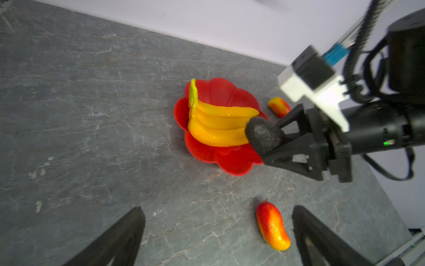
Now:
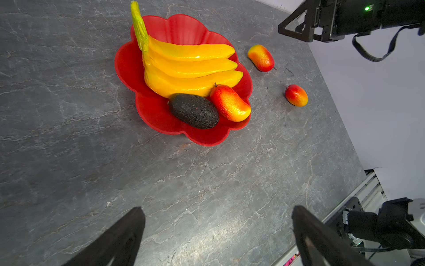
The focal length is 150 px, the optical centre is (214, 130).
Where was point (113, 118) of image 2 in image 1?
[165, 148]
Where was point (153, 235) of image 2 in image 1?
[185, 250]
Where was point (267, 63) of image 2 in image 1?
[285, 111]
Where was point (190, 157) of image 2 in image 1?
[219, 186]
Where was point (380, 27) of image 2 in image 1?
moved
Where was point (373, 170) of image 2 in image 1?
[420, 230]
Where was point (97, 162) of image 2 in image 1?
[151, 179]
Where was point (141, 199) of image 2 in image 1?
[178, 215]
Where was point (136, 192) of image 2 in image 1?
[175, 209]
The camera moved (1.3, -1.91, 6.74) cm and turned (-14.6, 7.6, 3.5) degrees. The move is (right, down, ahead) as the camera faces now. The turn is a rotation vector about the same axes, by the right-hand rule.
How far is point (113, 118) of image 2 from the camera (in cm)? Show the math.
In image 1: (165, 148)
Lens distortion: small
Corrected for the turn = (165, 148) rotated by (14.6, -7.6, -3.5) degrees = (142, 113)
Parallax in x = 142 - 113 = 29 px
Pixels from centre = 142 - 214 = -72 px
Depth = (focal length * move right - pixels from centre * move ahead) / parallax = (150 * 1.3 - (-72) * 6.74) / 29 = (195 - (-485.28)) / 29 = 680.28 / 29 = 23.5 cm
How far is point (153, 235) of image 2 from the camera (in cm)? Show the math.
In image 1: (185, 250)
Lens distortion: small, but non-square pixels can throw off triangulation
Depth: about 22.0 cm
